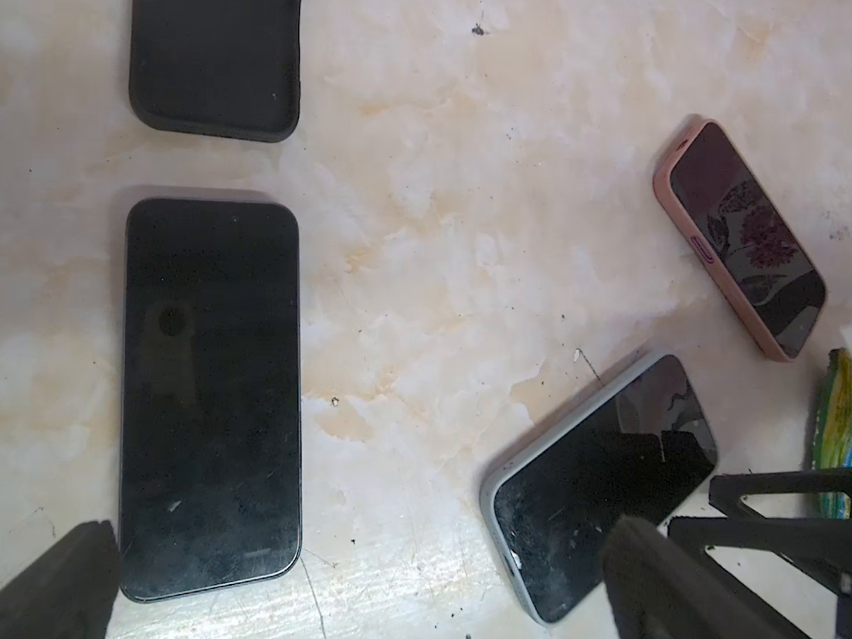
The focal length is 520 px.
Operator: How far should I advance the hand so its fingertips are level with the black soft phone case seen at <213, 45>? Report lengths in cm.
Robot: 19.2 cm
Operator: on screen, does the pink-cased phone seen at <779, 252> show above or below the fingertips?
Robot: above
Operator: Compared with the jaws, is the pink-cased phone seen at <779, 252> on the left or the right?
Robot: right
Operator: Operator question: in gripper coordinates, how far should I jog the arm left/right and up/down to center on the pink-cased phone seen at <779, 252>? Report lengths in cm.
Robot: 28.7 cm right, 6.5 cm down
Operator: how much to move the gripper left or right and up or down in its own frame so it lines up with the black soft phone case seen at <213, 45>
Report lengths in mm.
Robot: 63 mm left, 63 mm up
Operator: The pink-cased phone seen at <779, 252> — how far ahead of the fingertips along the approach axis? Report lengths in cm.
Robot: 24.7 cm
